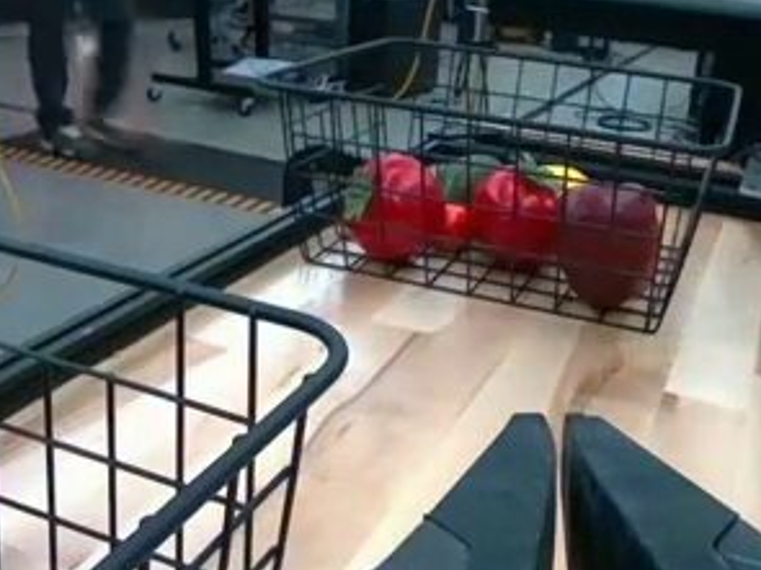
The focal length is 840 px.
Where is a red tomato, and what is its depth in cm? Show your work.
Position in the image: (390, 199)
Edges: (358, 172), (427, 242)
Span in the image = √((427 − 358)² + (242 − 172)²) = 98 px
Physical span ≈ 6.4 cm
Distance from the camera = focal length × physical span / span in the image = 840 × 6.4 / 98 = 54.9 cm
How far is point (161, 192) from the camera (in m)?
3.14
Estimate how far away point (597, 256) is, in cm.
51.3
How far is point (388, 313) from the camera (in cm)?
50.8
